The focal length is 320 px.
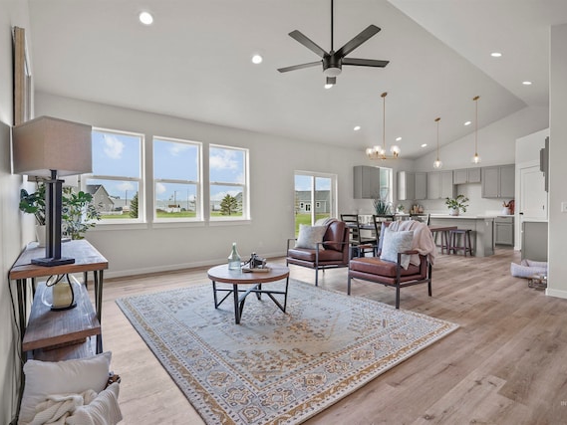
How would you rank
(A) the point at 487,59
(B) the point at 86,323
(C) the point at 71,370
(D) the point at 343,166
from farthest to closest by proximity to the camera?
(D) the point at 343,166, (A) the point at 487,59, (B) the point at 86,323, (C) the point at 71,370

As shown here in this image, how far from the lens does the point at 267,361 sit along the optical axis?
2325 mm

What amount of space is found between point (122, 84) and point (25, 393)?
433 cm

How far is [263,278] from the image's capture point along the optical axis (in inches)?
121

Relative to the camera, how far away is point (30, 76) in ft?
8.63

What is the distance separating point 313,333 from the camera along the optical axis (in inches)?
111

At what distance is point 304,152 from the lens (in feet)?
24.8

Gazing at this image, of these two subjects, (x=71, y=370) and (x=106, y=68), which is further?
(x=106, y=68)

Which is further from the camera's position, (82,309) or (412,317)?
(412,317)

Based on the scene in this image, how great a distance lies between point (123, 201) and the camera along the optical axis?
523 cm

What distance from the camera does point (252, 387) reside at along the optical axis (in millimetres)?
1995

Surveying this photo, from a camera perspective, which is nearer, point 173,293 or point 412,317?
point 412,317

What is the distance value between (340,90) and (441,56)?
1.73m

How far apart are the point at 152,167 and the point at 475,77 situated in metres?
6.33

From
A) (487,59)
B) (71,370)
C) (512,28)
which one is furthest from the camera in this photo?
(487,59)

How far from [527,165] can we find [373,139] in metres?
3.70

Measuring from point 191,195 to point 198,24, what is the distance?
9.85 feet

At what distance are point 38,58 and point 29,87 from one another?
168 centimetres

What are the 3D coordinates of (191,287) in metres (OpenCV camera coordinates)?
(-1.28, 1.04, 4.45)

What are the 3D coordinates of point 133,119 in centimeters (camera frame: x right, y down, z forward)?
(-245, -151, 521)

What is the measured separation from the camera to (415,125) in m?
7.89

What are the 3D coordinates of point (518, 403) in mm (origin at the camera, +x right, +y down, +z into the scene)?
(1362, 1108, 1806)

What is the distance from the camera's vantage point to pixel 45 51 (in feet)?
12.3
